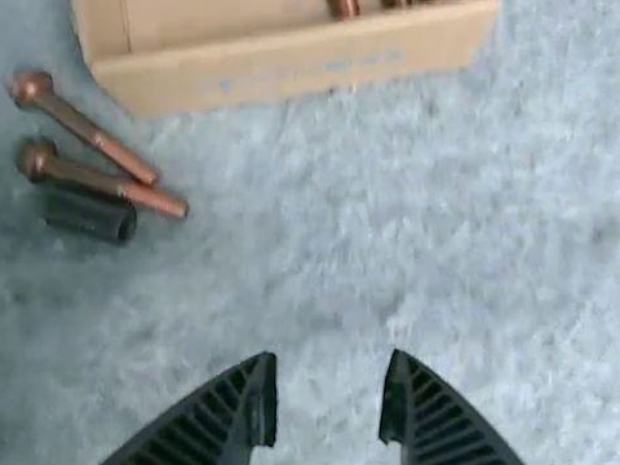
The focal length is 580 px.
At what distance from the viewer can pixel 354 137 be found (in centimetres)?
25.9

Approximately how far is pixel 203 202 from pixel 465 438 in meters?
0.182

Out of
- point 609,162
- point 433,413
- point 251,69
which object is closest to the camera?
point 433,413

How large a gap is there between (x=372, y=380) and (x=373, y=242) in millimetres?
58

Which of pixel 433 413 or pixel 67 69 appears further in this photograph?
pixel 67 69

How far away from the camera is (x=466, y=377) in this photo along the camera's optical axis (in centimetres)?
23.7

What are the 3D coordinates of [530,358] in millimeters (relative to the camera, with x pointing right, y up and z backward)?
(91, -52, -237)

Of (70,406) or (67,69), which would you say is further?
(67,69)

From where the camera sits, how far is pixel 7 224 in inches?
10.24

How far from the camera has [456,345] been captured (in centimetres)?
24.0

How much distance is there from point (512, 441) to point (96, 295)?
0.185 meters

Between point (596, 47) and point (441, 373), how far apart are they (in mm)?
160

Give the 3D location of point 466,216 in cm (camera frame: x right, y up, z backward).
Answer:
(6.8, 0.7, -25.1)

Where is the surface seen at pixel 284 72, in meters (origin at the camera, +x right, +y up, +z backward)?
(-0.010, 0.064, -0.239)

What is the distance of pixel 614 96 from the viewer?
257mm

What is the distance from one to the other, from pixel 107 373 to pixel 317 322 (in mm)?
91

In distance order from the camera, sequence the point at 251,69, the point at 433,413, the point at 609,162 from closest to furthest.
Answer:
1. the point at 433,413
2. the point at 251,69
3. the point at 609,162

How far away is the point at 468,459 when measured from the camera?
9.3 cm

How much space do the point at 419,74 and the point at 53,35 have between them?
0.549 feet

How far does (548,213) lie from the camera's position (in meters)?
0.249

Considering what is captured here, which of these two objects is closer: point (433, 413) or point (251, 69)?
point (433, 413)

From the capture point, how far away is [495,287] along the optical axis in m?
0.244

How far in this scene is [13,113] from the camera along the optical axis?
0.269 m
